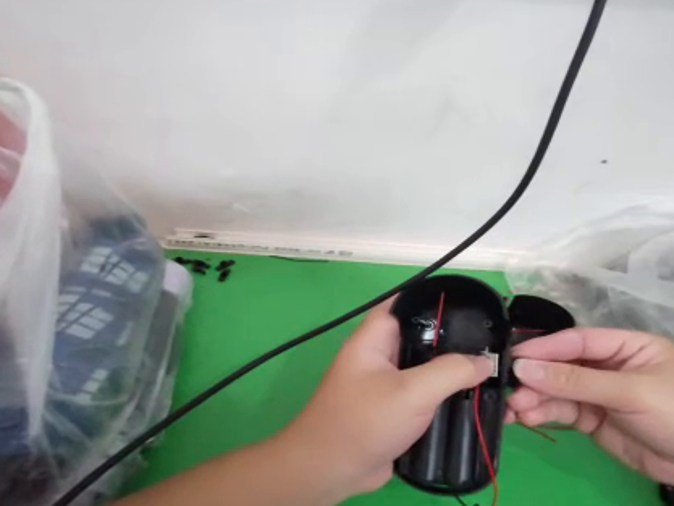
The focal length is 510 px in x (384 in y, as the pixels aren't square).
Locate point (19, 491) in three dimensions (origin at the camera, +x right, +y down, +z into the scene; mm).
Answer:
(-129, 132, 236)

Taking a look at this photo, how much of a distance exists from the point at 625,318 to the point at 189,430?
333 mm

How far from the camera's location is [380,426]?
229 millimetres

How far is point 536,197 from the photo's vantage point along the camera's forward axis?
0.444 m

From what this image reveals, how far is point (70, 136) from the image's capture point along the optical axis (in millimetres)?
438

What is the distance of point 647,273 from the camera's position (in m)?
0.386

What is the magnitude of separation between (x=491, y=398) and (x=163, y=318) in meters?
0.241

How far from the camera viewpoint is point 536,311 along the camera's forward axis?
0.376 meters

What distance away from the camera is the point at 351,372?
0.249 metres

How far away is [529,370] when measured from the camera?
0.832ft

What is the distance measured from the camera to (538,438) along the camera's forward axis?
0.327m

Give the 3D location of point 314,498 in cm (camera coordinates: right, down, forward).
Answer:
(-0.8, 14.4, 23.1)

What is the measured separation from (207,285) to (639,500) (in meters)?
0.384

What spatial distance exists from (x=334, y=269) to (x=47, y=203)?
0.986ft

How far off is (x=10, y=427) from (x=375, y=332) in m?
0.159

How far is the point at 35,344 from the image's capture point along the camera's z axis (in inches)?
8.64

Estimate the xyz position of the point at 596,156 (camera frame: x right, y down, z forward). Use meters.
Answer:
(0.221, -0.108, 0.402)
